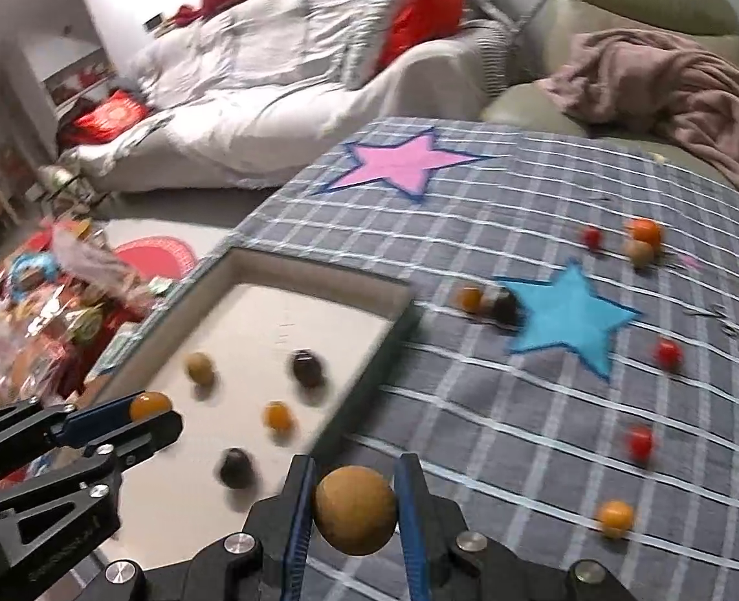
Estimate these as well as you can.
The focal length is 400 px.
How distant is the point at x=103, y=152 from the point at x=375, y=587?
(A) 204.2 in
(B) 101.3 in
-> B
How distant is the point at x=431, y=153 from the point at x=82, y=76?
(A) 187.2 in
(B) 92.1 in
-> A
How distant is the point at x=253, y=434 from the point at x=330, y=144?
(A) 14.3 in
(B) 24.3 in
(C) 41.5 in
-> C
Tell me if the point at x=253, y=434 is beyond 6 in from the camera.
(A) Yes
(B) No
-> A
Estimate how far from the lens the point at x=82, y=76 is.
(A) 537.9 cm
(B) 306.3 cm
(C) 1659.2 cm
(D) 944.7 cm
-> B
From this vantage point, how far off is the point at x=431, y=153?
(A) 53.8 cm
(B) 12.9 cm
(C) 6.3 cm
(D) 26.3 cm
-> A
